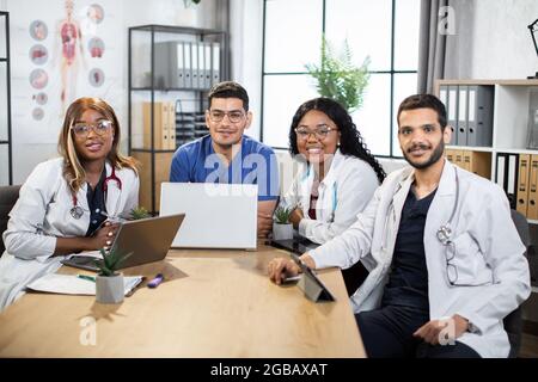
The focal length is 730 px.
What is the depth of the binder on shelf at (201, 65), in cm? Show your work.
Edge pixels: (200, 43), (201, 87)
Physical size across the view ≈ 36.3 cm
Size in pixels = √((201 − 200)² + (87 − 43)²) = 44 px
Distance from the camera = focal length × physical size ÷ size in pixels = 730 × 36.3 ÷ 44 = 602.2 cm
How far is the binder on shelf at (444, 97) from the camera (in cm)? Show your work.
Edge pixels: (443, 85), (446, 109)
Physical size across the view ≈ 14.0 cm
Size in pixels = √((446 − 443)² + (109 − 85)²) = 24 px
Distance from the camera = focal length × physical size ÷ size in pixels = 730 × 14.0 ÷ 24 = 425.8 cm
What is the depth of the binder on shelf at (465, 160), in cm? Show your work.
Edge pixels: (466, 150), (466, 169)
Physical size across the view ≈ 10.9 cm
Size in pixels = 169 − 150 = 19 px
Distance from the camera = focal length × physical size ÷ size in pixels = 730 × 10.9 ÷ 19 = 418.8 cm
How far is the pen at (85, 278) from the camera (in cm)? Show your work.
Edge pixels: (77, 275), (95, 280)
Physical size across the view ≈ 5.9 cm
Size in pixels = √((95 − 77)² + (280 − 275)²) = 19 px
Distance from the camera = focal length × physical size ÷ size in pixels = 730 × 5.9 ÷ 19 = 226.7 cm
